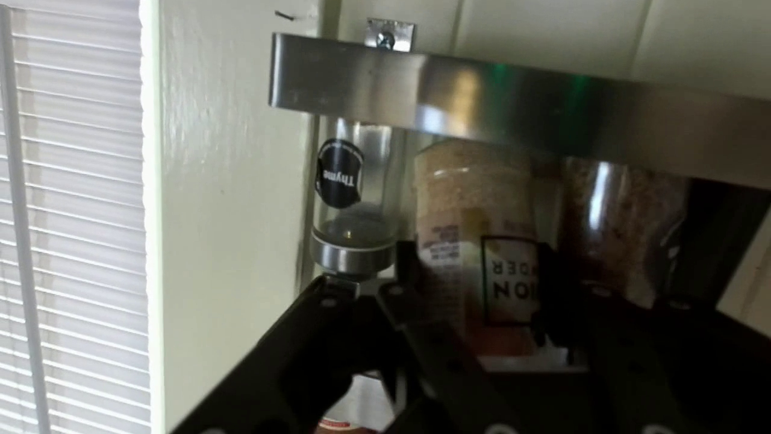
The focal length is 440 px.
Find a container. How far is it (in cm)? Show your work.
Pixel: (474, 228)
Edge pixels: (419, 250), (536, 245)
Apparent size = sqrt((536 - 419)^2 + (250 - 245)^2) = 117 px
True size ≈ 3.9 cm
Distance = focal length * true size / apparent size = 440 * 3.9 / 117 = 14.7 cm
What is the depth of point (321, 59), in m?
0.15
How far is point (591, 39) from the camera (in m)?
0.21
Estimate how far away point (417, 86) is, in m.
0.14
